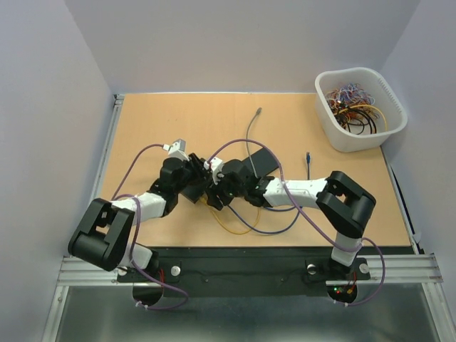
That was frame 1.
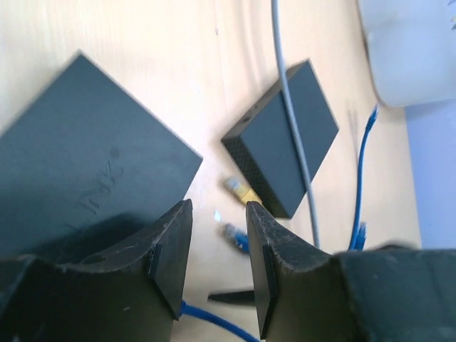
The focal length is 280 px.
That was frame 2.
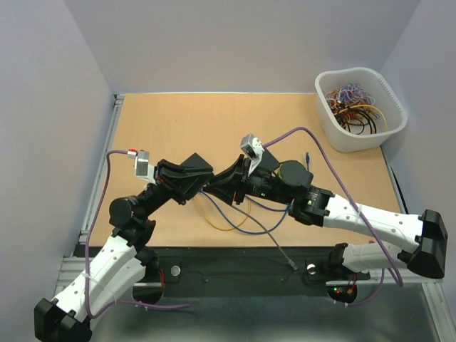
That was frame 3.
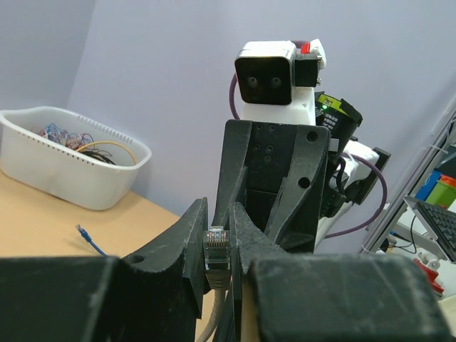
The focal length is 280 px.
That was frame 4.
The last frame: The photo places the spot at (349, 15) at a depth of 71 cm.
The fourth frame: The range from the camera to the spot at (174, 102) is 85 cm.
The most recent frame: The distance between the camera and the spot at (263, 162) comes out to 20 cm.
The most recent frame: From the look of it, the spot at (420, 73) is 72 cm from the camera.
